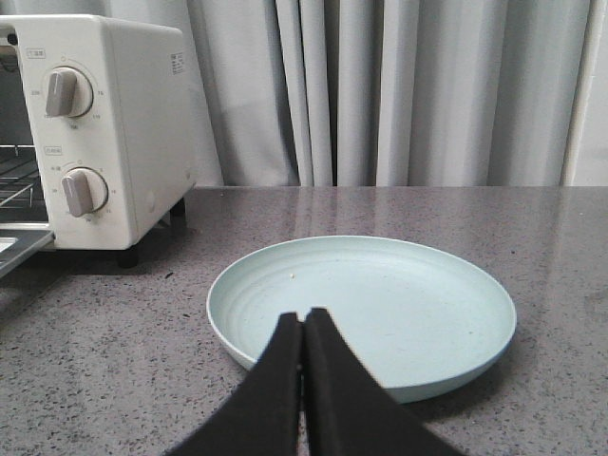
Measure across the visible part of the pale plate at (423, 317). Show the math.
True size ≈ 19.1 cm
Opposite edges: (216, 280), (507, 344)
Size in the image = sqrt((507 - 216)^2 + (344 - 280)^2) = 298 px
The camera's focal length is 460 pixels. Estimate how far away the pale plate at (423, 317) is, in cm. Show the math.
Distance from the camera = focal length * true size / size in the image = 460 * 19.1 / 298 = 29.5 cm
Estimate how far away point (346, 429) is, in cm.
6.6
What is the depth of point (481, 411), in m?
0.244
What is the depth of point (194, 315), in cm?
33.6
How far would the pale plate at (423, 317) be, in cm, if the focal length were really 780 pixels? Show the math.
Distance from the camera = focal length * true size / size in the image = 780 * 19.1 / 298 = 50.0 cm
